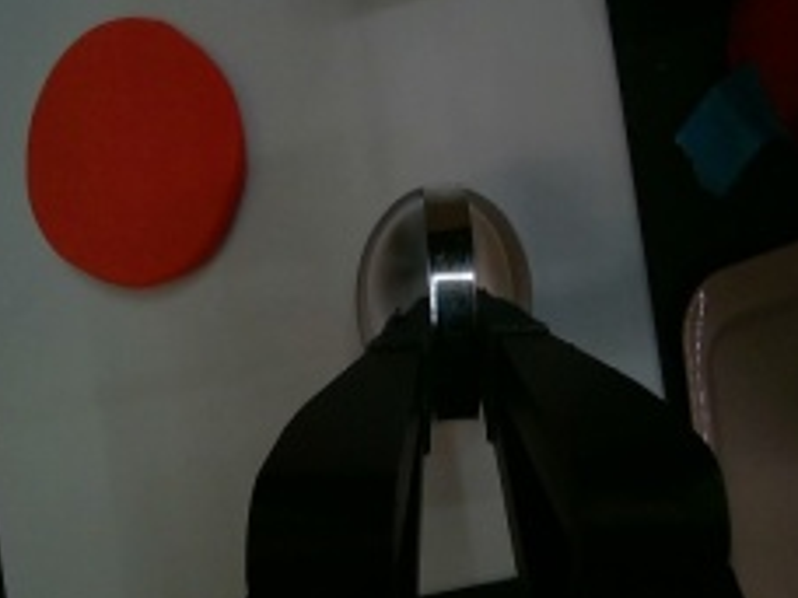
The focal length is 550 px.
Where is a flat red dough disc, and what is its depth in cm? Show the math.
Location: (138, 148)
Edges: (29, 153), (246, 153)
Size in pixels = 246 - 29 = 217 px
Real size ~ 8.7 cm
Depth = focal length * real size / size in pixels = 550 * 8.7 / 217 = 22.1 cm
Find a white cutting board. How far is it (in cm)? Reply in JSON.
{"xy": [187, 459], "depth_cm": 21.3}
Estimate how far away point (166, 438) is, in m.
0.214
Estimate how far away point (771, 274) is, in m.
0.198
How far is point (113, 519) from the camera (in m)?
0.216
